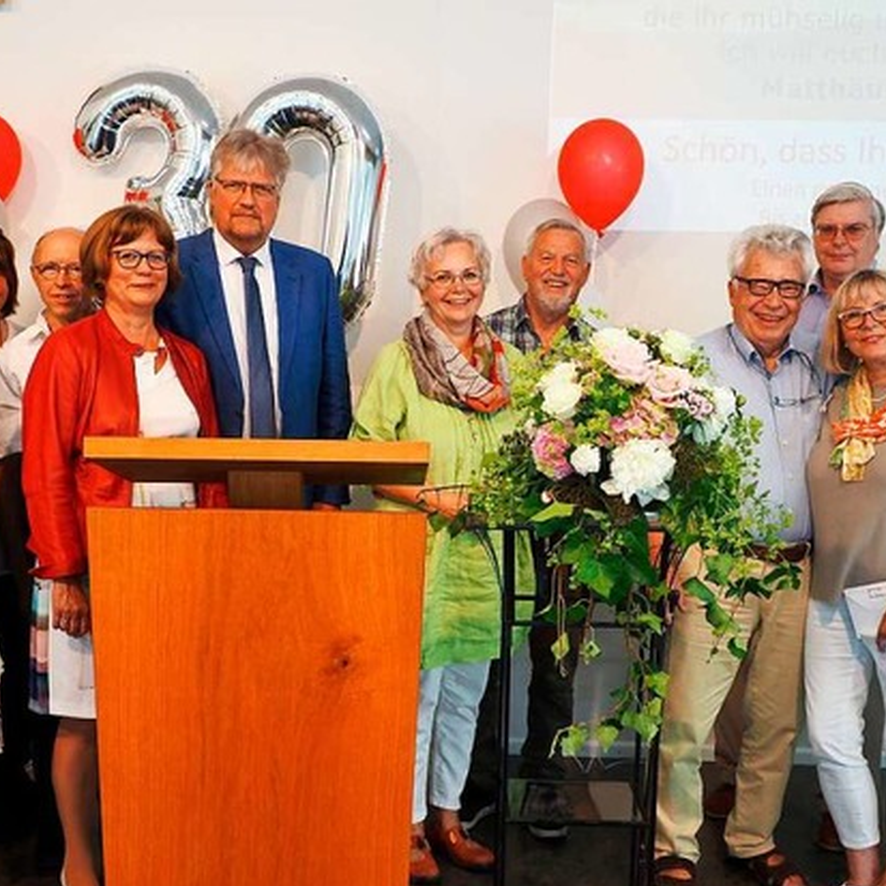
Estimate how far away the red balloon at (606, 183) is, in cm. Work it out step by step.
Endpoints: (600, 117), (600, 235)
Physical size ≈ 36.3 cm
Size in pixels = 235 - 117 = 118 px
Focal length ≈ 1240 px
Depth = focal length · physical size / size in pixels = 1240 · 36.3 / 118 = 381.5 cm
